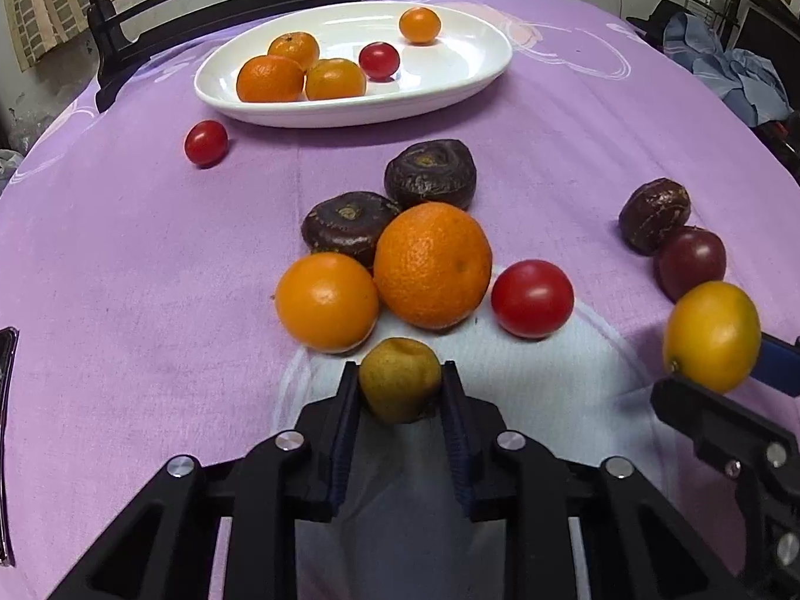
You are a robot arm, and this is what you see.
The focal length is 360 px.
Which direction, right or left, gets the smaller smooth orange citrus over to the white oval ceramic plate at (462, 81)?

right

The smaller smooth orange citrus doesn't move. Which way, right or left, does the red cherry tomato at (532, 299) need to travel in the image to reach it?

left

If the robot picked up the white oval ceramic plate at (462, 81) and carried it over to the smaller smooth orange citrus, would it move up or down in the image?

down

To get the red cherry tomato at (532, 299) over to the white oval ceramic plate at (462, 81), would it have to move closer to the camera or farther from the camera?

farther

As the frame is displayed, does the large orange mandarin sit down or up from the white oval ceramic plate at (462, 81)?

down

From the red cherry tomato at (532, 299), which vertical direction in the image leads to the white oval ceramic plate at (462, 81)? Say up or down.

up

to bring the smaller smooth orange citrus to the white oval ceramic plate at (462, 81), closer to camera or farther from camera?

farther

